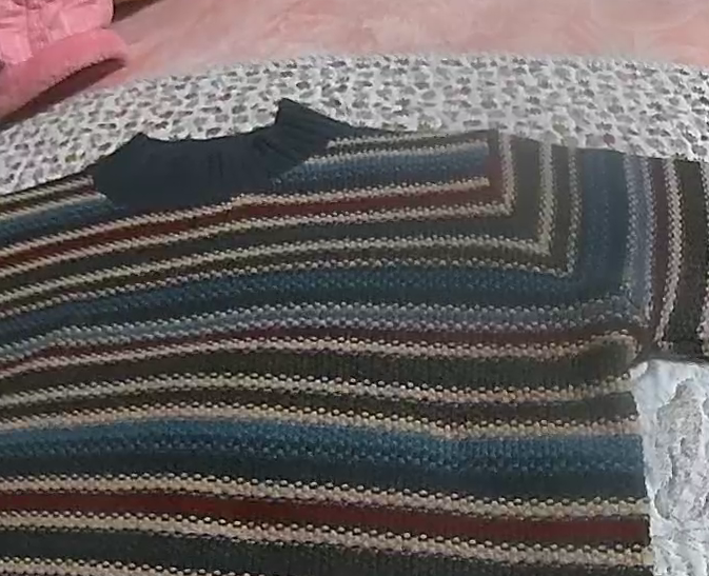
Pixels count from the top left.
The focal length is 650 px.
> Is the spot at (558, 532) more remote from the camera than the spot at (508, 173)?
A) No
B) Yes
A
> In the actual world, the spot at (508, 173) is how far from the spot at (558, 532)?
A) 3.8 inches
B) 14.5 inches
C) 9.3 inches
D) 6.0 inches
C
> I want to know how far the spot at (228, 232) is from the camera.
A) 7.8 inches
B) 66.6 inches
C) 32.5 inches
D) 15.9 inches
D
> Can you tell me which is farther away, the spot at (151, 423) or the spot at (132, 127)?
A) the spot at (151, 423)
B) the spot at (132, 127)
B
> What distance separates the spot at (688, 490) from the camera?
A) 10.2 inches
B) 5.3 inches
A
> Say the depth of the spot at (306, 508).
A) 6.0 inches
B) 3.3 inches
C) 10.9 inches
C
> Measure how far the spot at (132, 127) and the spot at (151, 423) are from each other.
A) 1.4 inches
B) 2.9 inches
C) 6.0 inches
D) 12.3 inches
D
